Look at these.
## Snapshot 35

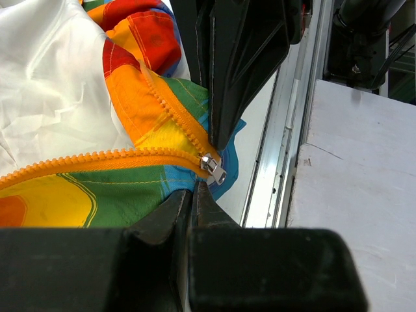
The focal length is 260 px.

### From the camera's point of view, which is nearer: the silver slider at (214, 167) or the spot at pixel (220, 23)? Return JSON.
{"value": "spot at pixel (220, 23)"}

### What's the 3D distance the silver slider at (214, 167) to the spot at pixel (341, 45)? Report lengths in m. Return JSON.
{"value_m": 0.290}

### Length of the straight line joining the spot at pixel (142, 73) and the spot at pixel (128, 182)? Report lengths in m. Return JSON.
{"value_m": 0.071}

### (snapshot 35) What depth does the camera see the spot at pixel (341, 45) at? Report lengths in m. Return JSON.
{"value_m": 0.326}

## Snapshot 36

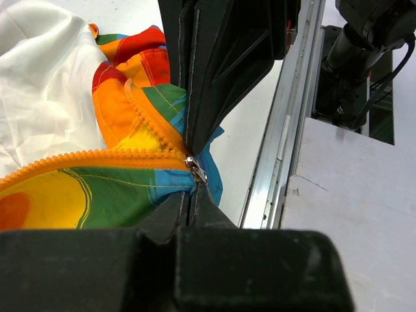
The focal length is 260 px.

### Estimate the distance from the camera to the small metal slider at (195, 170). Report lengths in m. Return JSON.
{"value_m": 0.130}

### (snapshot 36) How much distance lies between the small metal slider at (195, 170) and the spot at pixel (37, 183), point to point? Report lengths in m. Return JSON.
{"value_m": 0.081}

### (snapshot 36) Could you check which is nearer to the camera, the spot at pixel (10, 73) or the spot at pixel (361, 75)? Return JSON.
{"value": "spot at pixel (10, 73)"}

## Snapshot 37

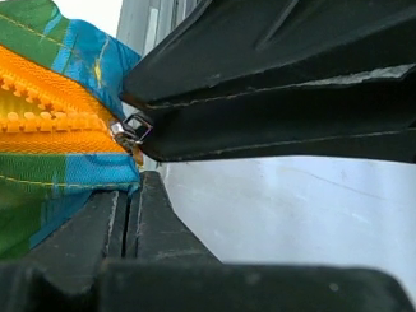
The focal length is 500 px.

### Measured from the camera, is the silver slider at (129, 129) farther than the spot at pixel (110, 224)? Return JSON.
{"value": true}

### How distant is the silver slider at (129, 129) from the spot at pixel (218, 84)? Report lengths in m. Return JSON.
{"value_m": 0.028}

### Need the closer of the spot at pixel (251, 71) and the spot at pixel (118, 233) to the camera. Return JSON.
{"value": "spot at pixel (118, 233)"}

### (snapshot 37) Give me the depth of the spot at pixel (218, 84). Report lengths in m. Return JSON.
{"value_m": 0.120}

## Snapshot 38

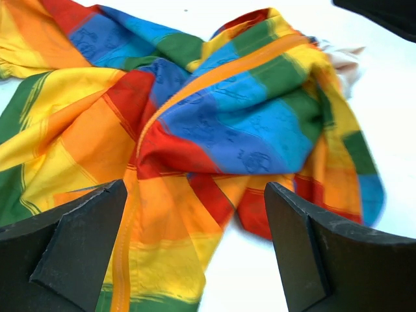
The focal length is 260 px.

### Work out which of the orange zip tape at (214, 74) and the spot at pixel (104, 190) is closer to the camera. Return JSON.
{"value": "spot at pixel (104, 190)"}

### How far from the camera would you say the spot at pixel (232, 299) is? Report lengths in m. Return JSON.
{"value_m": 0.261}

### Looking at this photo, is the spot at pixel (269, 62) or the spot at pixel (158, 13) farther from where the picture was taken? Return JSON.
{"value": "spot at pixel (158, 13)"}

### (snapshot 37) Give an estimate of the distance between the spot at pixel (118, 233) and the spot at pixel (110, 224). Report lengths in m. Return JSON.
{"value_m": 0.004}

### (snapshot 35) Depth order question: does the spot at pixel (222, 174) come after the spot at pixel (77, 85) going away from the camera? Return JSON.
{"value": false}

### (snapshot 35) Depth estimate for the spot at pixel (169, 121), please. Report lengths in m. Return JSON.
{"value_m": 0.140}

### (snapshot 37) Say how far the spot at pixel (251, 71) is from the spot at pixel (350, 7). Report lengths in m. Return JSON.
{"value_m": 0.032}

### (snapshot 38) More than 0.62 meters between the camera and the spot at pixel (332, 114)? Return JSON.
{"value": false}

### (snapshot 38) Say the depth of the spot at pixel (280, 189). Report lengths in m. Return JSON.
{"value_m": 0.128}

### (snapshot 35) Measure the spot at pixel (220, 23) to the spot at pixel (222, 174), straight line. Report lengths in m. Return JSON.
{"value_m": 0.085}

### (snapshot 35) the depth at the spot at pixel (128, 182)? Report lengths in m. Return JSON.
{"value_m": 0.126}

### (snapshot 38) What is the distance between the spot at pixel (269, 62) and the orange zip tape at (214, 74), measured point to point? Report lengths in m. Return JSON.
{"value_m": 0.064}

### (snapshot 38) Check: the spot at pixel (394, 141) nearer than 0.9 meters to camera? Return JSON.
{"value": true}

